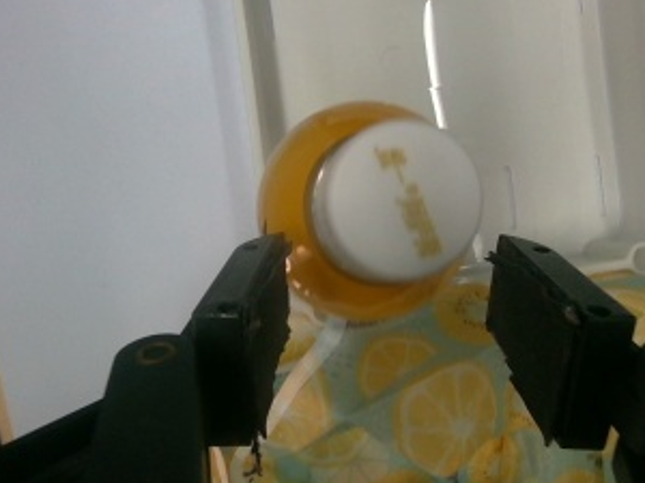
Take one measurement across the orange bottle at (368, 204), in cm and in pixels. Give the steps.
True size ≈ 5.9 cm
Endpoints: (308, 300), (422, 120)
Apparent size = sqrt((422 - 308)^2 + (300 - 120)^2) = 213 px
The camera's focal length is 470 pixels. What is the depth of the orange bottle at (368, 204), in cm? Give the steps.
Depth = focal length * true size / apparent size = 470 * 5.9 / 213 = 13.0 cm
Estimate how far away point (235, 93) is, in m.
0.243
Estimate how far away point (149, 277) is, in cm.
24.0
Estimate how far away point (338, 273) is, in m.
0.125
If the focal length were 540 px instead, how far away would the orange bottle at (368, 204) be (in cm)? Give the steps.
Depth = focal length * true size / apparent size = 540 * 5.9 / 213 = 15.0 cm
